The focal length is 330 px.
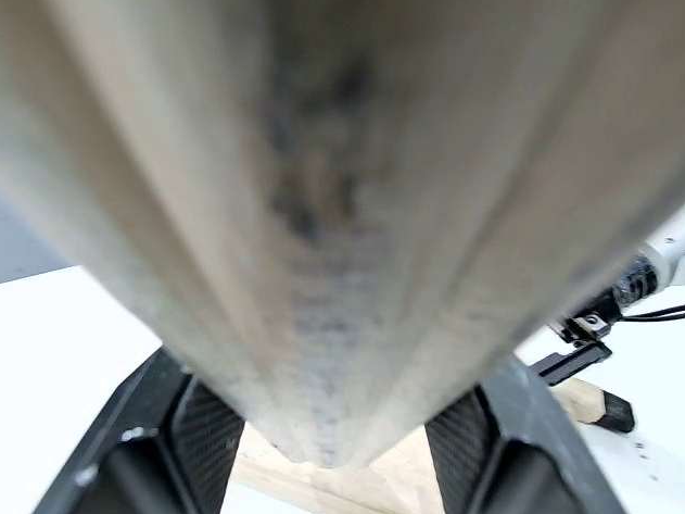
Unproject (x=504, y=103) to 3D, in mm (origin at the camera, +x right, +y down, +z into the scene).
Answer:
(14, -14, 30)

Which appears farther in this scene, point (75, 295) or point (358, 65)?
point (75, 295)

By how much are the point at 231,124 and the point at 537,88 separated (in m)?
0.027

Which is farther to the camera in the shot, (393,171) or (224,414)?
(224,414)

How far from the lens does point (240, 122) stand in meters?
0.030

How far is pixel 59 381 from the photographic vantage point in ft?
0.813

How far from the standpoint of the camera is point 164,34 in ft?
0.089

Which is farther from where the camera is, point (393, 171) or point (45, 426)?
point (45, 426)

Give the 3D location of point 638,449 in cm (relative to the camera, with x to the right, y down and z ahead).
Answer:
(24.2, 15.7, 25.8)

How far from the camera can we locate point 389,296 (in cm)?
4.2

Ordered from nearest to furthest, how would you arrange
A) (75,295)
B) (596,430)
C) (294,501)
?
(294,501)
(596,430)
(75,295)

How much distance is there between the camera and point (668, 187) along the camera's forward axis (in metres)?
0.034

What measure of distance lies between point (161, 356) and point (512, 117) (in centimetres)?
6.9

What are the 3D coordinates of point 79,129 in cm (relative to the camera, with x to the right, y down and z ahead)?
(-2.5, -1.2, 3.2)

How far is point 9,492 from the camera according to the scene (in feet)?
0.581

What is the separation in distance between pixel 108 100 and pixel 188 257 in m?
0.018

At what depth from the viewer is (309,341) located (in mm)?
48

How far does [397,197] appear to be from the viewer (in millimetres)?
34

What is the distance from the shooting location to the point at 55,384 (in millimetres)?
245

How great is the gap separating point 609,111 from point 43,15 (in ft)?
0.161

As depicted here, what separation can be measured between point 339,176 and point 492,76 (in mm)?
15

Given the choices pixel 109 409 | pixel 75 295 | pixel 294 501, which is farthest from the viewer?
pixel 75 295
